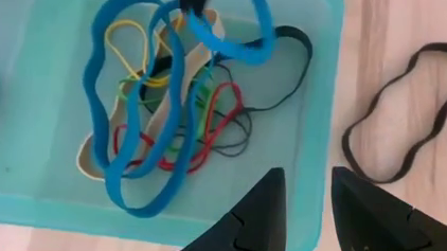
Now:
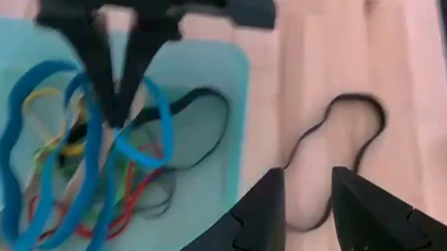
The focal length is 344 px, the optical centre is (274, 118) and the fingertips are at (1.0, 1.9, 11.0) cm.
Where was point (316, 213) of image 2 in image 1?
[394, 165]
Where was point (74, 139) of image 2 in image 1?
[156, 71]
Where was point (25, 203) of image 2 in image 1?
[111, 133]
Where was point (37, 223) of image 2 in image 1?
[125, 153]
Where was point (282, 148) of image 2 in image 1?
[362, 97]
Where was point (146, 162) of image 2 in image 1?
[225, 101]
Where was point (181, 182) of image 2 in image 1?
[258, 124]
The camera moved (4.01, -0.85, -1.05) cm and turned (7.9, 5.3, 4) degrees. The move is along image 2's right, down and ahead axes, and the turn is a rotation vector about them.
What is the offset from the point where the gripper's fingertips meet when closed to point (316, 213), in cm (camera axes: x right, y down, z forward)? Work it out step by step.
Match in image 1: (394, 165)
Lens distortion: small
Without the rotation = (394, 165) rotated by (-7.9, -5.3, -4) degrees = (367, 205)
Disparity in x = 367 - 316 = 51 px
Pixels from centre = 367 - 274 = 93 px
Depth = (focal length * move right - pixels from centre * move ahead) / disparity = (344 * 4.01 - 93 * (-1.05)) / 51 = (1379.44 - (-97.65)) / 51 = 1477.09 / 51 = 29.0 cm
Right of the camera = (x - centre x) * depth / focal length = (316 - 274) * 29.0 / 344 = 3.5 cm
Down from the camera = (y - centre y) * depth / focal length = (213 - 118) * 29.0 / 344 = 8.0 cm
Offset = (right, down, depth) - fingertips = (3.5, 8.0, 29.0) - (1.0, 1.9, 11.0) = (2.5, 6.1, 18.0) cm
Between the fingers? no
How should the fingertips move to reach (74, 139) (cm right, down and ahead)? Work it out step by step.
Match in image 1: (156, 71)
Lens distortion: small
Without the rotation = (156, 71) rotated by (-7.9, -5.3, -4) degrees = (119, 128)
Disparity in x = 119 - 74 = 45 px
Pixels from centre = 119 - 274 = -155 px
Depth = (focal length * move right - pixels from centre * move ahead) / disparity = (344 * 4.01 - (-155) * (-1.05)) / 45 = (1379.44 - 162.75) / 45 = 1216.69 / 45 = 27.0 cm
Right of the camera ~ -15.8 cm
Down from the camera ~ 1.7 cm
Offset = (right, down, depth) - fingertips = (-15.8, 1.7, 27.0) - (1.0, 1.9, 11.0) = (-16.8, -0.2, 16.0) cm
Between the fingers? no
